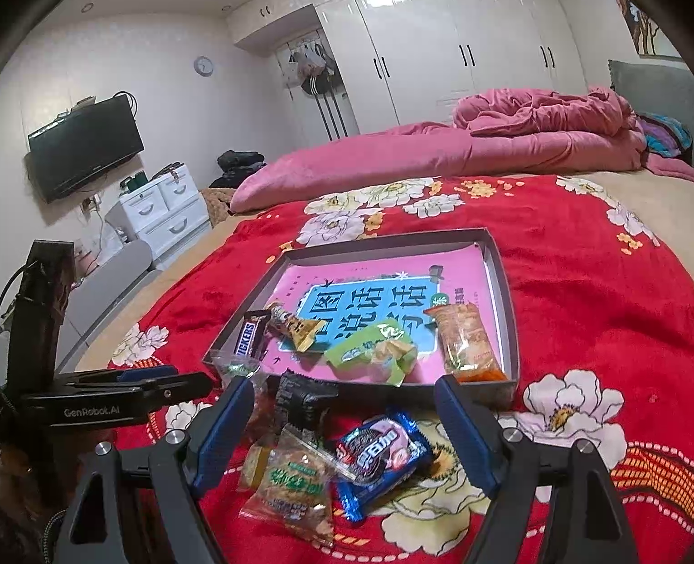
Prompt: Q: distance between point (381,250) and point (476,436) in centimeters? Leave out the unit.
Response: 32.8

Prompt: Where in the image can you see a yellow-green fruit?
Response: not visible

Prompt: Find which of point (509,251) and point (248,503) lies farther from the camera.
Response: point (509,251)

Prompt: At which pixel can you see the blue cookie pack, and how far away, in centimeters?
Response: (379,454), 15.2 cm

